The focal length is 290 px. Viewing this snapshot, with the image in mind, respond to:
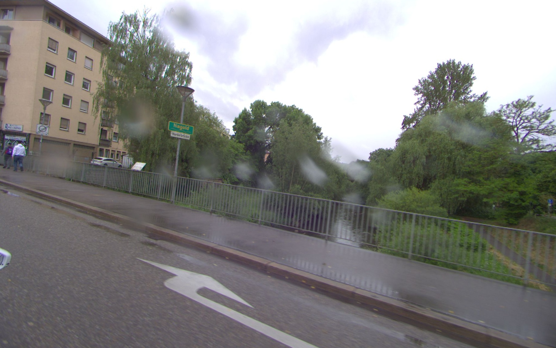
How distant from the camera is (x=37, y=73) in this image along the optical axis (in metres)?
32.6

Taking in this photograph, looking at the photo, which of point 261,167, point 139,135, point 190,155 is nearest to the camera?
point 139,135

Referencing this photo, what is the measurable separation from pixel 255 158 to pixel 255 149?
336 cm

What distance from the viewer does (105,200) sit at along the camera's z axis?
9605 mm

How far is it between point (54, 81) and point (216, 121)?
19.9m

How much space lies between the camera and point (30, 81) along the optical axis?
108 feet

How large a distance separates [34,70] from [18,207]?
117ft

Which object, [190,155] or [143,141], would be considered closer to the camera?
[143,141]

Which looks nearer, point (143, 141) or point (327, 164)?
point (143, 141)

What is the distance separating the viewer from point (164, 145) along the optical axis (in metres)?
30.6

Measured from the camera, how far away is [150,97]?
94.6 ft

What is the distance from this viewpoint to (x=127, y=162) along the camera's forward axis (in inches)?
1768

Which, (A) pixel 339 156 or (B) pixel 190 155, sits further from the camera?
(A) pixel 339 156

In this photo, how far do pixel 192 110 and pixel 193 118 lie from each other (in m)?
1.07

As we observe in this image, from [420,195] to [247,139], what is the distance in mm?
50610

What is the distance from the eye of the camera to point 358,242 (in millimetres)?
7107

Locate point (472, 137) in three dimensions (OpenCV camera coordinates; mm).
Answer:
(29941, -6631, 44220)

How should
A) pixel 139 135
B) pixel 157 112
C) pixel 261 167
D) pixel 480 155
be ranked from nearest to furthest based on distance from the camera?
1. pixel 139 135
2. pixel 157 112
3. pixel 480 155
4. pixel 261 167

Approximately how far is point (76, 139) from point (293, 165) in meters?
29.8

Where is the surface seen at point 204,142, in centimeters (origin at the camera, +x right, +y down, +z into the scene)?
(-1089, -546, 4154)

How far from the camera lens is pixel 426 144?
152 ft

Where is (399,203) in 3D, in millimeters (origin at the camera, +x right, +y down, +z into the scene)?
(11484, 1942, 27223)

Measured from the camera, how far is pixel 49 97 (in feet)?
126
